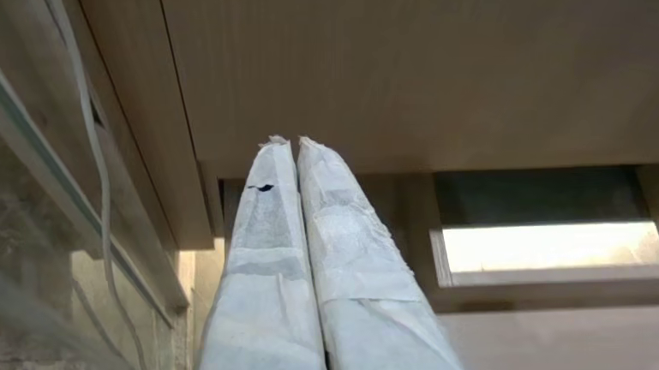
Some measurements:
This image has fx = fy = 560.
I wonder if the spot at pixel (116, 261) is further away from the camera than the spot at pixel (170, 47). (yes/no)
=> Yes.
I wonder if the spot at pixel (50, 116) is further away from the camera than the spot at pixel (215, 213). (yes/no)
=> No.
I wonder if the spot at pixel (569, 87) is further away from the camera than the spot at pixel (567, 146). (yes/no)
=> No.
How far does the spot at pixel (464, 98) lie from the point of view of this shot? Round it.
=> 52 cm.
